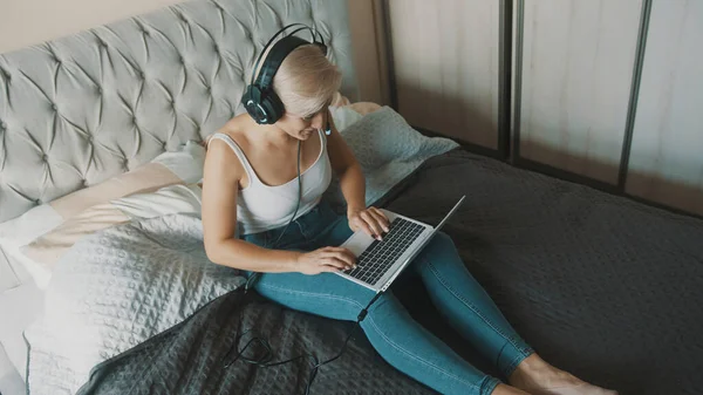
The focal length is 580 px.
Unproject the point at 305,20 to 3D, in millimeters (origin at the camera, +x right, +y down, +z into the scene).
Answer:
(-174, -666, 2186)

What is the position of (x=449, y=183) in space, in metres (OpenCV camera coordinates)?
(0.32, -0.05, 1.89)

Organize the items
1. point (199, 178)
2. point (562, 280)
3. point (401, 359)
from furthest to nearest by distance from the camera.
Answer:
point (199, 178) > point (562, 280) > point (401, 359)

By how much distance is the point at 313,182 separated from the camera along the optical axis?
4.93 ft

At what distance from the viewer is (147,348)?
1.34 m

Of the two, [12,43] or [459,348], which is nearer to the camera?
[459,348]

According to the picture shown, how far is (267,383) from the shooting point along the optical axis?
1247mm

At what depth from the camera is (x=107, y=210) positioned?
154 cm

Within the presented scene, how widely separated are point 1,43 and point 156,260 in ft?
2.57

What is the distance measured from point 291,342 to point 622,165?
1517mm

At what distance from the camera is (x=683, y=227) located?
156 centimetres

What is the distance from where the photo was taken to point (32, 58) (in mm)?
1573

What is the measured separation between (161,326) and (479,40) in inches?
68.5

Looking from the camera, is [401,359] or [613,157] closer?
[401,359]

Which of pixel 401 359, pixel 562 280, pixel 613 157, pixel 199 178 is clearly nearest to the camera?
pixel 401 359

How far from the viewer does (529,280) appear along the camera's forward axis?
1.47 m

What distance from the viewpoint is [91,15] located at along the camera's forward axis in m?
1.78

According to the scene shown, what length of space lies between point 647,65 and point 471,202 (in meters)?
0.80

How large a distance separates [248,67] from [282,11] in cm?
26

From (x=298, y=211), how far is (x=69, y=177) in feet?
2.22

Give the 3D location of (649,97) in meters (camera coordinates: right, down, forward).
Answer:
(1.03, -0.35, 2.01)

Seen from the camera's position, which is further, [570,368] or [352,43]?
[352,43]

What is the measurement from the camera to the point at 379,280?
125cm
